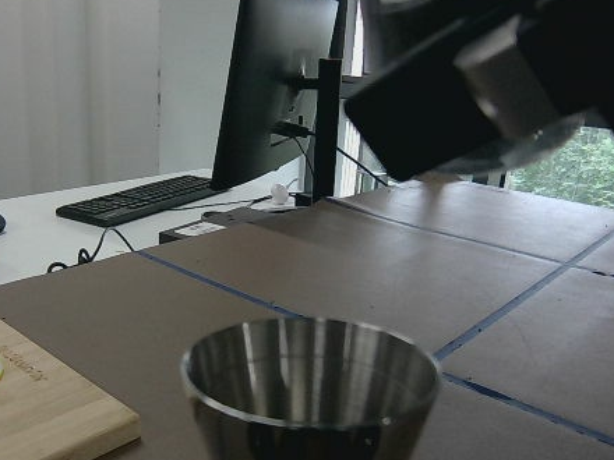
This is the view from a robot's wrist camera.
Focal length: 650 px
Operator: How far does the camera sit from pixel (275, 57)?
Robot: 105.5 cm
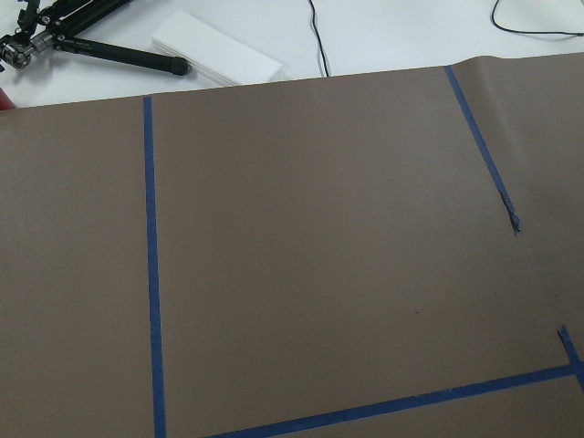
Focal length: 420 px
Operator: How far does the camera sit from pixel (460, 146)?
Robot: 52.3 cm
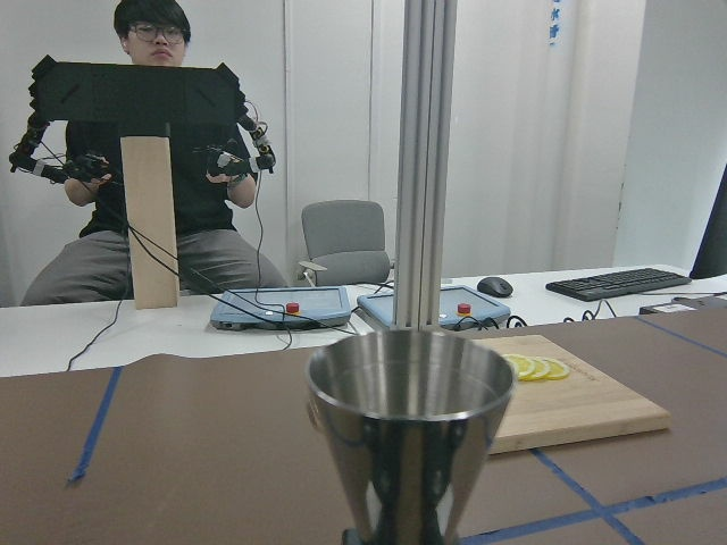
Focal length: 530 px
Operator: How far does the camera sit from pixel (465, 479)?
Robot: 19.2 cm
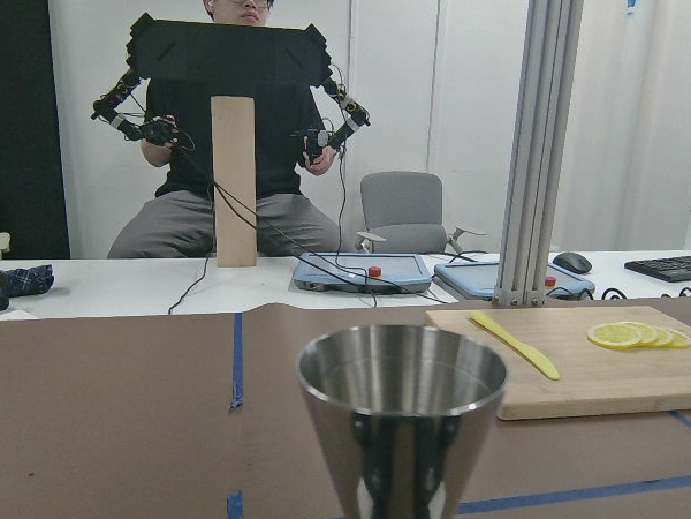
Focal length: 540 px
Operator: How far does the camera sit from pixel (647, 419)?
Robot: 48.1 cm
